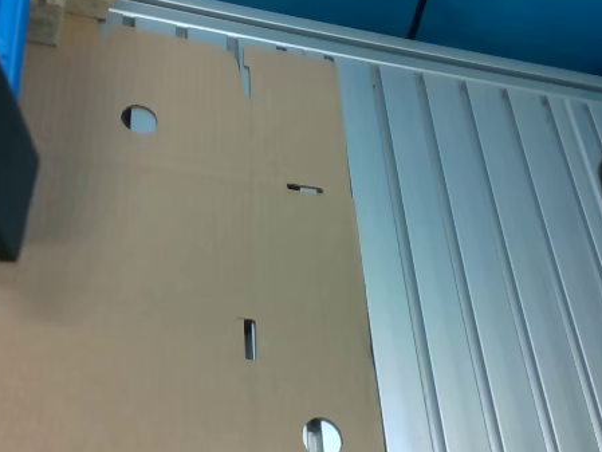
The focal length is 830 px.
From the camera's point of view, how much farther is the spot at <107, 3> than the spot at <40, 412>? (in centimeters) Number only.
17
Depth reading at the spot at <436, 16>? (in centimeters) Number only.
74
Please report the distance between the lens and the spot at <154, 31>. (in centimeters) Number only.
63
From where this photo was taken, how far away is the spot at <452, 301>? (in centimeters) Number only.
57
